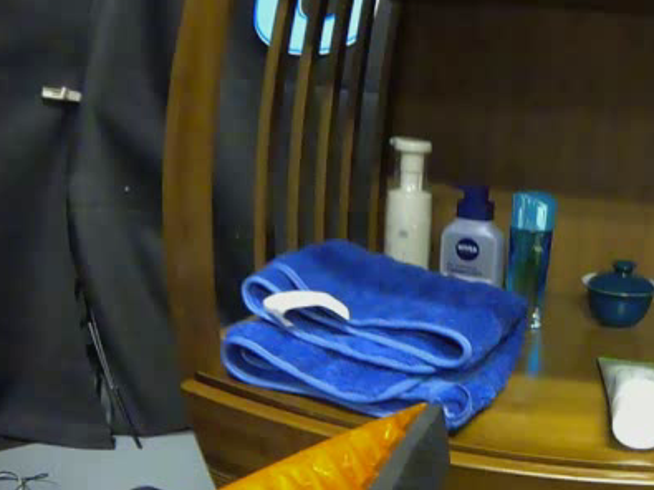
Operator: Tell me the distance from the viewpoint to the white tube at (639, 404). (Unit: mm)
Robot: About 256 mm.
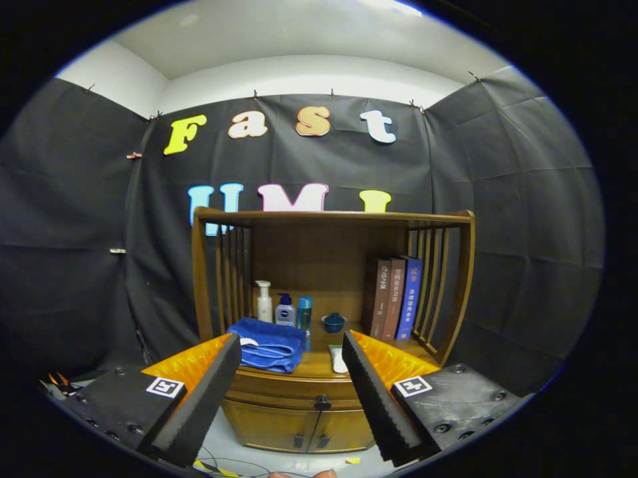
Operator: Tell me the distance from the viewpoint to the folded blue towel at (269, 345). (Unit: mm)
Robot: About 410 mm.
